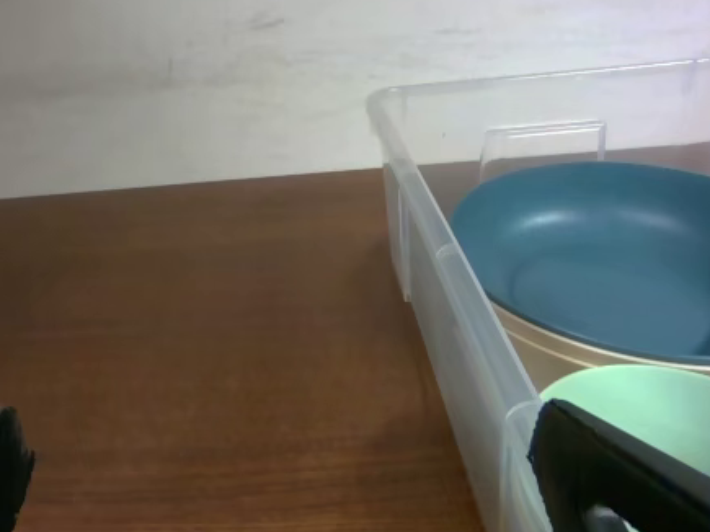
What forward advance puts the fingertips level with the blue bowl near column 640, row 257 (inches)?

9.9

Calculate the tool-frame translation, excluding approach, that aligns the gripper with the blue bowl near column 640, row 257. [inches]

right by 9.6 / down by 3.7

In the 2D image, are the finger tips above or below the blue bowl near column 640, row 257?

below

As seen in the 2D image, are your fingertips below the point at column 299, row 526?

no

